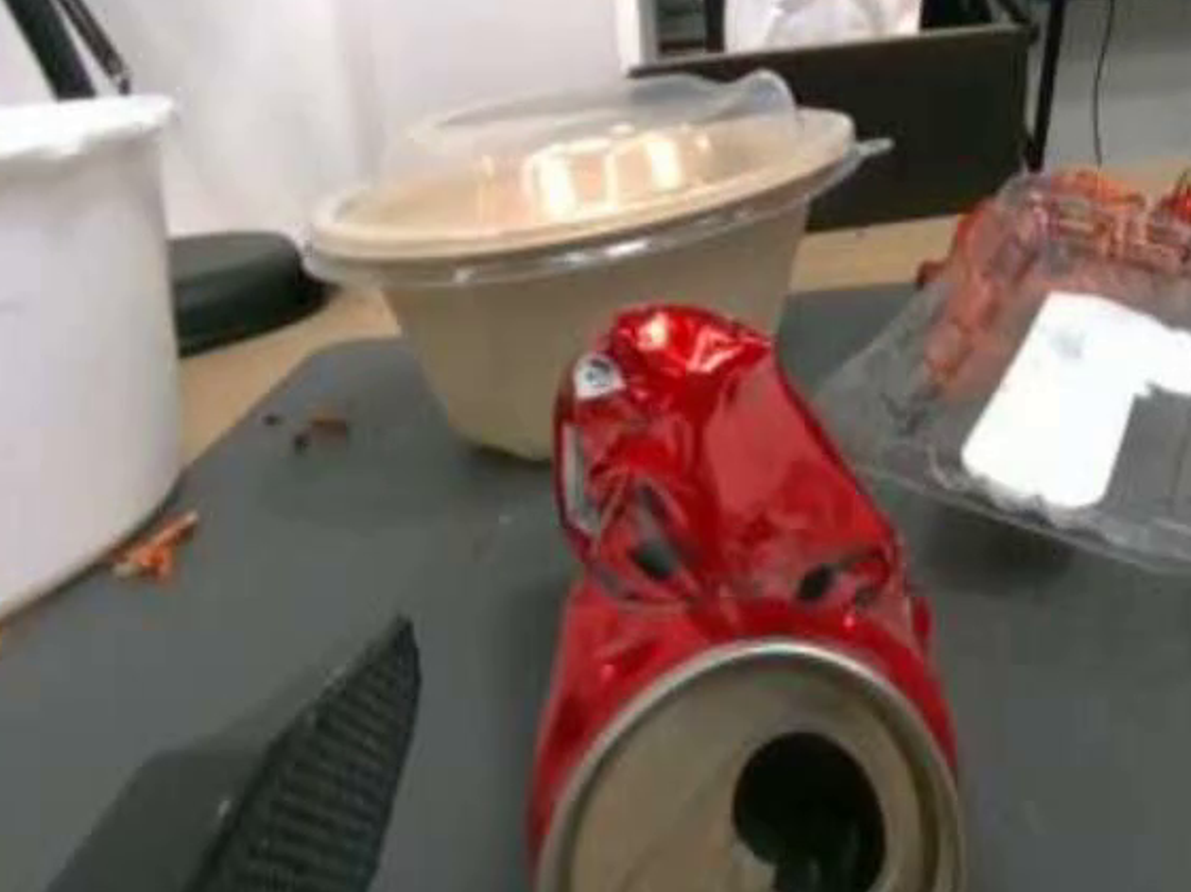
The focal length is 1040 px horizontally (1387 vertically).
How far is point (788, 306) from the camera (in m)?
0.47
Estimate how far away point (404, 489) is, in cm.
32.8
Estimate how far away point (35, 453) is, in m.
0.27
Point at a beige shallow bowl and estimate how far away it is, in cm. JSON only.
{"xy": [495, 292], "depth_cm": 28.8}
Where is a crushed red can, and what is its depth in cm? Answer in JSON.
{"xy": [744, 812], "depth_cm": 12.7}
